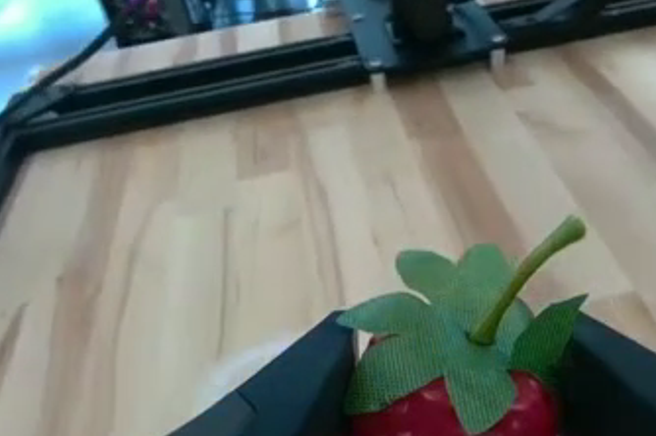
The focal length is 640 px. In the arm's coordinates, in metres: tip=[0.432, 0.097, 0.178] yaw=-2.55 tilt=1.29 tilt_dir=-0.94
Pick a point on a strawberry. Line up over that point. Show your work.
Strawberry: pixel (460, 401)
Going straight down, the gripper lands at: (450, 337)
Error right in the picture: about 0.000 m
Error up in the picture: about -0.021 m
Picture right, in the arm's axes = (cos(yaw), sin(yaw)) = (cos(-2.55), sin(-2.55)) = (-0.830, -0.558)
Picture up, in the arm's axes = (-sin(yaw), cos(yaw)) = (0.558, -0.830)
Move = error right * picture right + error up * picture up = 0.000 * (-0.830, -0.558) + (-0.021) * (0.558, -0.830) = (-0.012, 0.017) m
Goal = tip + move = (0.432, 0.097) + (-0.012, 0.017) = (0.420, 0.114) m
Length of the move = sqrt((-0.012)^2 + 0.017^2) = 0.021 m
Already lined up (within 0.02 m)? 0.021 >= 0.02, so no
